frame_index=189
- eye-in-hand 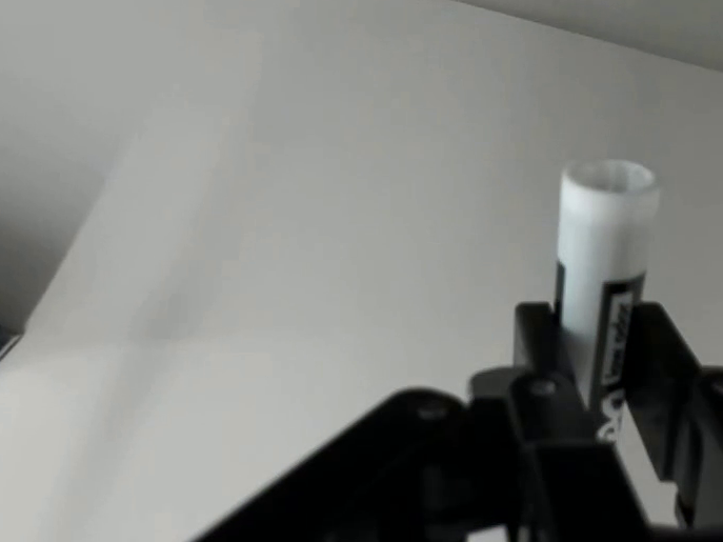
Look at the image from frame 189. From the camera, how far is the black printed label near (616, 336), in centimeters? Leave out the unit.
14.9

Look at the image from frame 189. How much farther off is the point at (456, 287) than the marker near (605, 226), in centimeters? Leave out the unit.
15.6

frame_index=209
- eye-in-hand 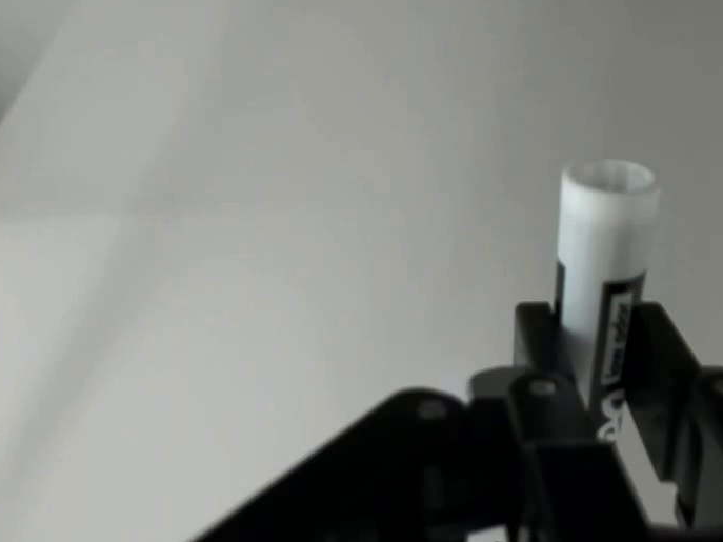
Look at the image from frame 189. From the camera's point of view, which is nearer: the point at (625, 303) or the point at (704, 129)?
point at (625, 303)

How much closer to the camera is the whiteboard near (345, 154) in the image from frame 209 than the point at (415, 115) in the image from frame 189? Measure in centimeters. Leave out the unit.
6.0

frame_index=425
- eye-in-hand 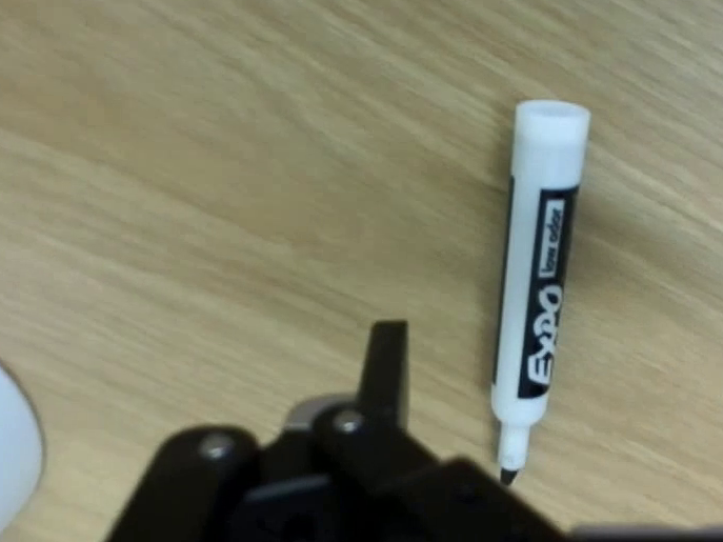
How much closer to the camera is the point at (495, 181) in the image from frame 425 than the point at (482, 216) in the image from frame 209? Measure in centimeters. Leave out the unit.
6.8

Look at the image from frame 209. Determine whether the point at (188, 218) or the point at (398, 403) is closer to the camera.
point at (398, 403)

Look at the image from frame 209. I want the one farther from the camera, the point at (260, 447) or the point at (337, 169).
point at (337, 169)

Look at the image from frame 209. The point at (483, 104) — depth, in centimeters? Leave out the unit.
30.6

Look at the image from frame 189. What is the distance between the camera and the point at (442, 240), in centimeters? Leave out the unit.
31.0

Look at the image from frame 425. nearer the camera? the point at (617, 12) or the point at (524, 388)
point at (617, 12)

